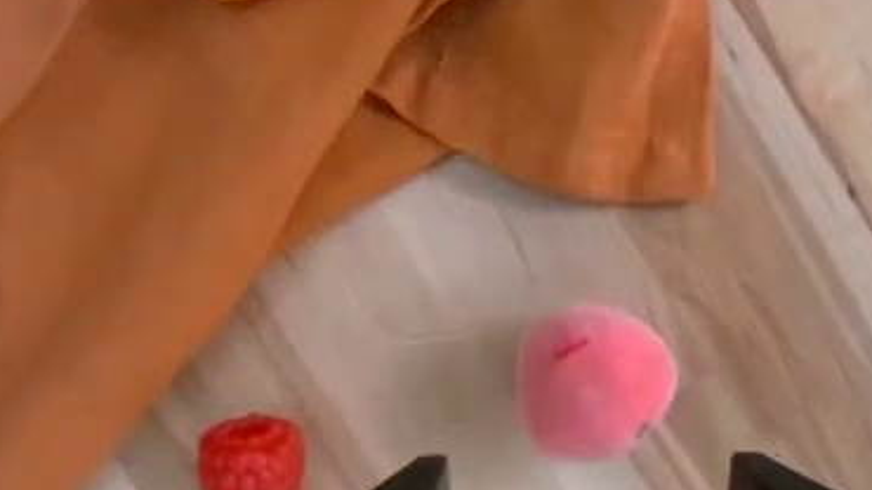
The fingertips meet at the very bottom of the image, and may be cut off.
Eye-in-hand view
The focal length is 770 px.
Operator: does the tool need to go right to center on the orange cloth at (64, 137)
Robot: no
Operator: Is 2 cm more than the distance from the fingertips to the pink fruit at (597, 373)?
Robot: no
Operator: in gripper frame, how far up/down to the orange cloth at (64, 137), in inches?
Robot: 1.6 in up
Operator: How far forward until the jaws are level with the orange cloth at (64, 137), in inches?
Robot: 3.1 in
